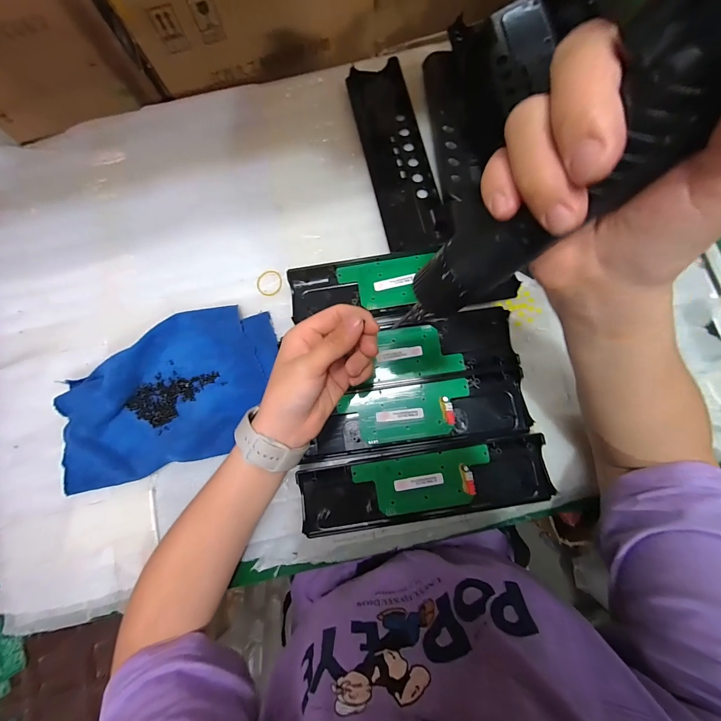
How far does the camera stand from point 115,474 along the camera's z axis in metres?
0.345

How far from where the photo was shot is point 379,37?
0.886 m

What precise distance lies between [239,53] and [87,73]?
0.485 meters

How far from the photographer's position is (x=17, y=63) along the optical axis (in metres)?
0.841

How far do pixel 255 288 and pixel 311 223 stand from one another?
104mm

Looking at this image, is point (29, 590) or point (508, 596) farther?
point (29, 590)

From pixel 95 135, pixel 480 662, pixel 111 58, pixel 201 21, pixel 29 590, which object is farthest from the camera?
pixel 111 58

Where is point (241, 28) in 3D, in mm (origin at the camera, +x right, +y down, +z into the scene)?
(-271, -757, 751)

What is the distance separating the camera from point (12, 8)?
74.0 centimetres

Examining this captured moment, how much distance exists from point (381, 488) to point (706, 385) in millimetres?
354

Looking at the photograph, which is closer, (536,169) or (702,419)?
(536,169)

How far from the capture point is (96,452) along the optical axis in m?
0.350

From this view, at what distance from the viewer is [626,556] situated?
23.5cm

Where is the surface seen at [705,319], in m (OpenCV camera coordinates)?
(0.378, -0.045, 0.360)

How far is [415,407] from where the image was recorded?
34.4cm

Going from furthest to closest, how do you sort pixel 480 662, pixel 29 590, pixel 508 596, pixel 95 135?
pixel 95 135
pixel 29 590
pixel 508 596
pixel 480 662

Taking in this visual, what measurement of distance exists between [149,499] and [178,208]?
344mm

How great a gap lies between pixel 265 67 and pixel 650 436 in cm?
108.4

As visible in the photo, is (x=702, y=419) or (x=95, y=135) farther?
(x=95, y=135)

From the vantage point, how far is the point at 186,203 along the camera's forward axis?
1.357 feet

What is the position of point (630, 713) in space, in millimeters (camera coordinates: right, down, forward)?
(139, 182, 170)

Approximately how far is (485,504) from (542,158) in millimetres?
304

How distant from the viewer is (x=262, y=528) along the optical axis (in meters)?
0.335
